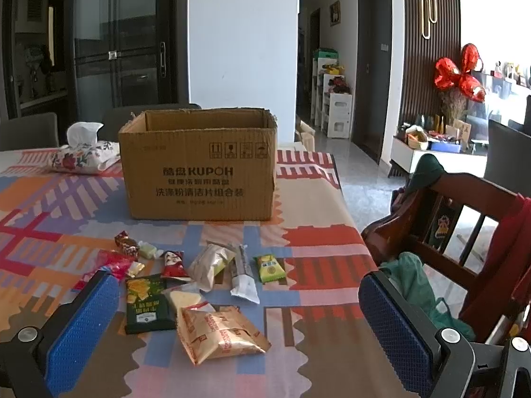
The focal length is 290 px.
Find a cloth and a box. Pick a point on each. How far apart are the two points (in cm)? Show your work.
Cloth: at (404, 272), depth: about 46.6 cm
Box: at (189, 163), depth: about 41.4 cm
Offset across the image: about 42.7 cm
Depth offset = 46.6 - 41.4 = 5.2 cm
Straight-line distance = sqrt(offset across the image^2 + depth offset^2) = sqrt(42.7^2 + 5.2^2) = 43.0 cm
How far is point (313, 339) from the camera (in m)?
0.253
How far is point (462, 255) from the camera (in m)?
0.457
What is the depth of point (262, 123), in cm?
53.1
